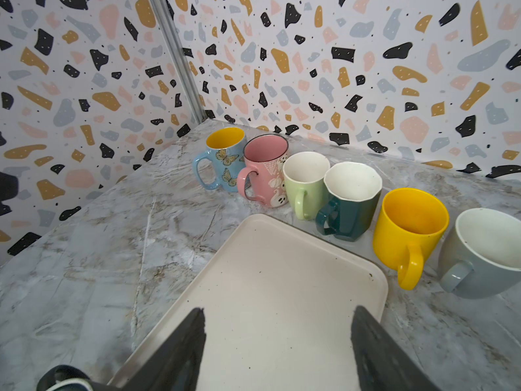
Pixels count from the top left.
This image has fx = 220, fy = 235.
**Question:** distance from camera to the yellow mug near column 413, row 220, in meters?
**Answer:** 0.347 meters

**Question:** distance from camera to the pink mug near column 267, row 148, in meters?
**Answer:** 0.451 meters

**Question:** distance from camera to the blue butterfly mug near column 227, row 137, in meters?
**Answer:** 0.500 meters

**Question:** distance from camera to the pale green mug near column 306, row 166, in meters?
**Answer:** 0.421 meters

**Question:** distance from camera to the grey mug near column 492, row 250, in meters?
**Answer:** 0.280 meters

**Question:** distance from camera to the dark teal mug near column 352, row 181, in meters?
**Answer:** 0.369 meters

